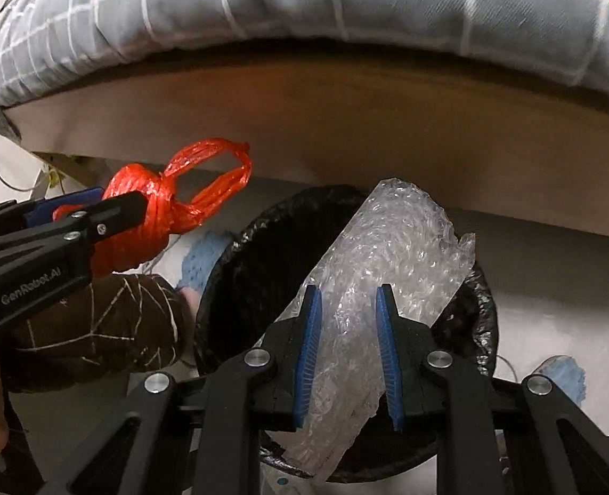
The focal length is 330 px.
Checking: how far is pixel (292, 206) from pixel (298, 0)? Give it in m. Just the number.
0.225

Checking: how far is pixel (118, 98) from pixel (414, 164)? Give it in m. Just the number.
0.263

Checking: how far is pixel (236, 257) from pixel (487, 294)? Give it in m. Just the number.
0.239

